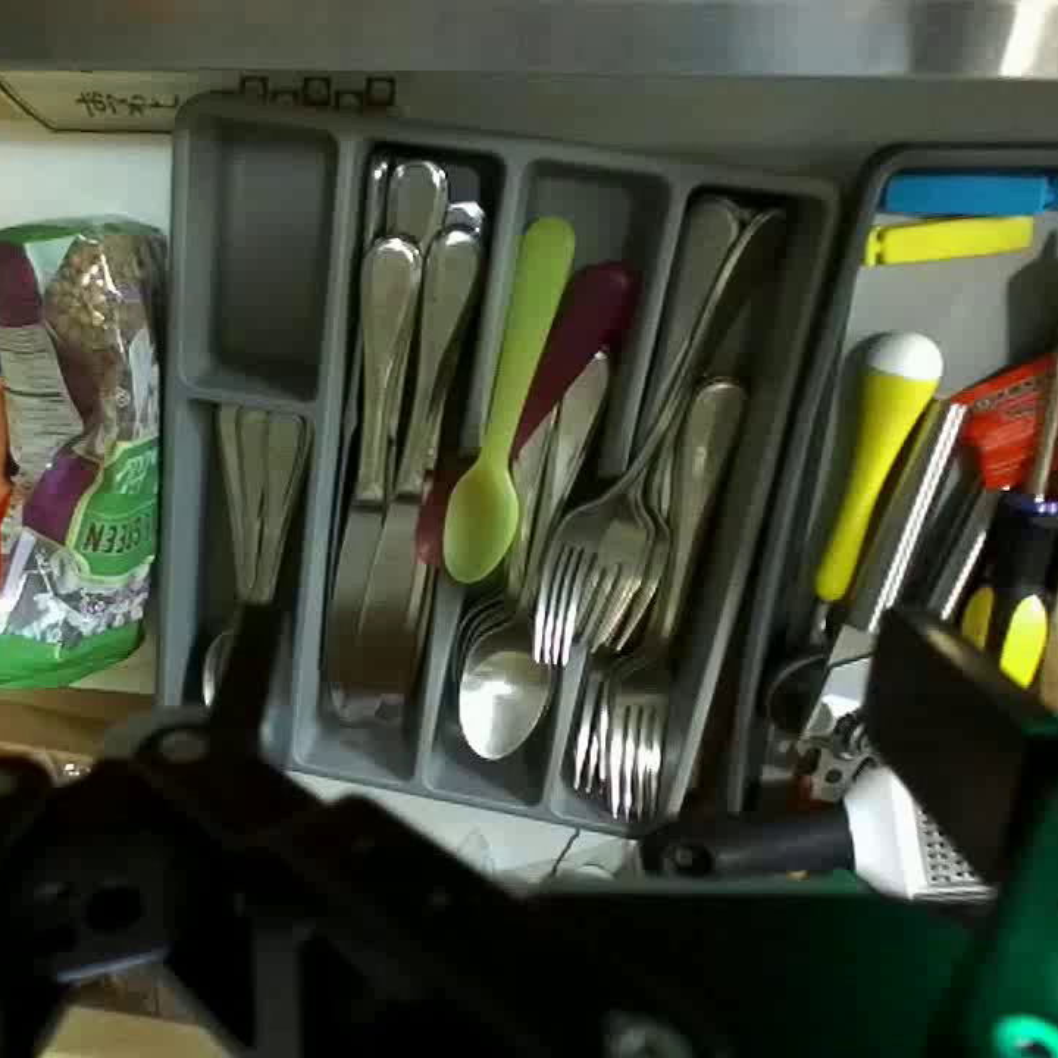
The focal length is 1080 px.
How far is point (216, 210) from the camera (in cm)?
46.4
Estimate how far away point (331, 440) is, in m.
0.473
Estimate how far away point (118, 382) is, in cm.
44.5
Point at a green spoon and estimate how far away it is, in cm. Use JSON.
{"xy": [484, 504], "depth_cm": 47.4}
